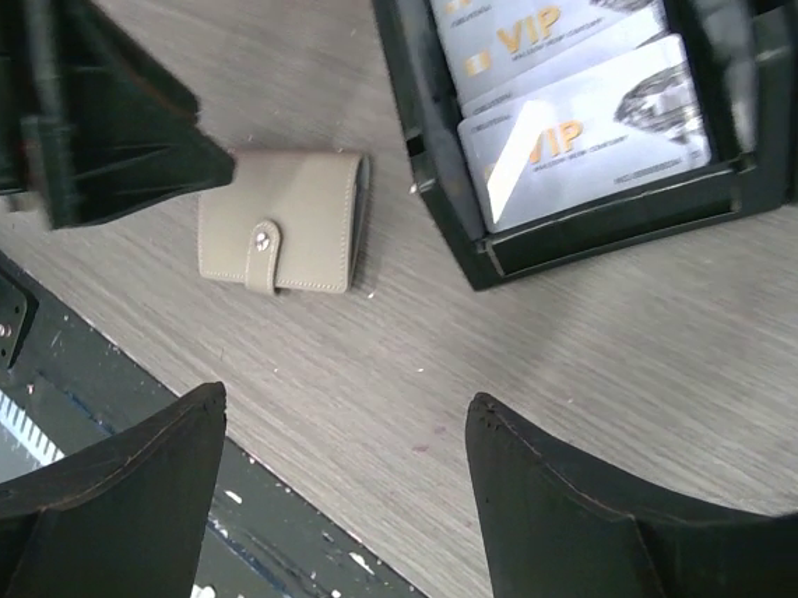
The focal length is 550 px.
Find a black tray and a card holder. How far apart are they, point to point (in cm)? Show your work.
Black tray: at (728, 34), depth ≈ 18.0 cm
Card holder: at (281, 229), depth ≈ 31.9 cm
Offset across the image ≈ 17.1 cm
Depth offset = 31.9 - 18.0 = 13.9 cm
Distance = √(offset across the image² + depth offset²) = √(17.1² + 13.9²) = 22.0 cm
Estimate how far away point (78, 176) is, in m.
0.21
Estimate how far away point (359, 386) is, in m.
0.31
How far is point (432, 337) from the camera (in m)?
0.29
